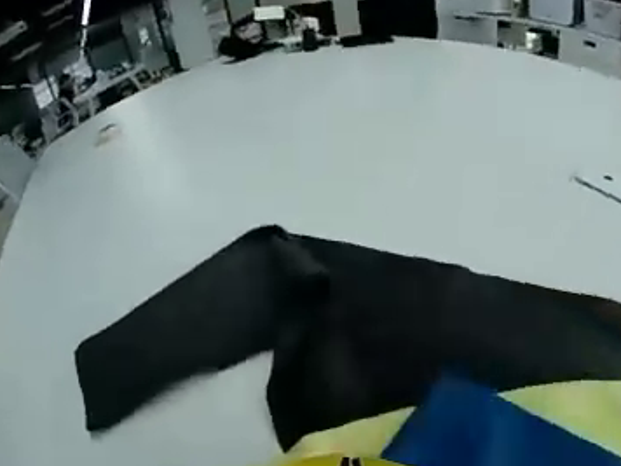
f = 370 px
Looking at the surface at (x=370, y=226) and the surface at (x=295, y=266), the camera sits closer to the surface at (x=295, y=266).
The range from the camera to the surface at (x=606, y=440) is 10.5 cm.
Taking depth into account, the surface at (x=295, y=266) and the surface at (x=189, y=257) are 12.2 cm apart.
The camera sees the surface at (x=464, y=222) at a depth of 25.6 cm.
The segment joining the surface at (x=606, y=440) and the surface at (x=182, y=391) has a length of 22.4 cm.
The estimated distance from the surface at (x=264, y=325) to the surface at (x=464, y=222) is 16.1 cm.
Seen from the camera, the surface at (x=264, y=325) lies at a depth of 21.5 cm.
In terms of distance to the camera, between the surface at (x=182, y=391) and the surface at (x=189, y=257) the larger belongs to the surface at (x=189, y=257).
